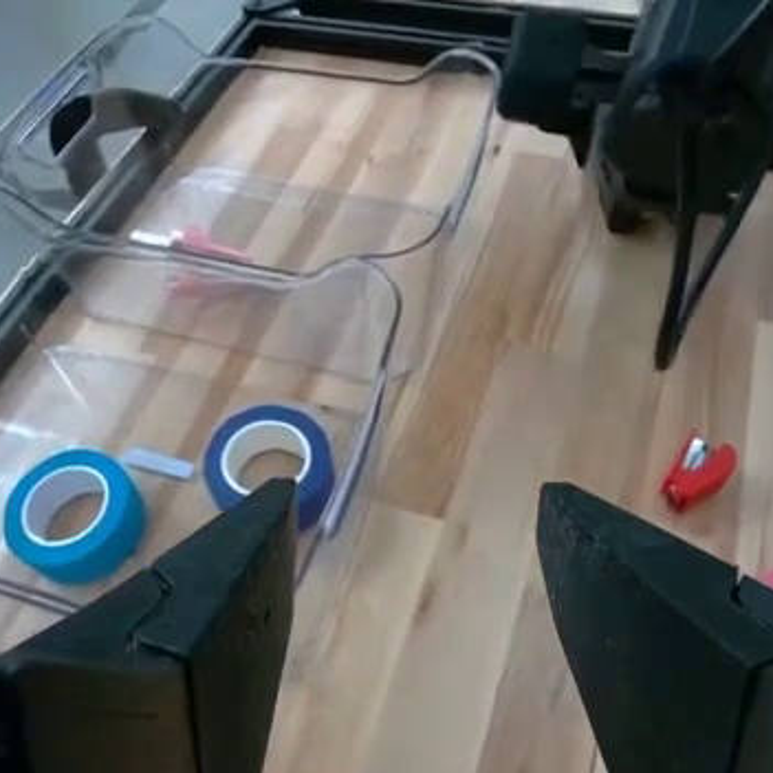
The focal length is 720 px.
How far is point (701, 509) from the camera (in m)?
0.34
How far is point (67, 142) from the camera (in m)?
0.52
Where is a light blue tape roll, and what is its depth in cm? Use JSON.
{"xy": [75, 560], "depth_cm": 32.7}
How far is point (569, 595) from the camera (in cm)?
9.4
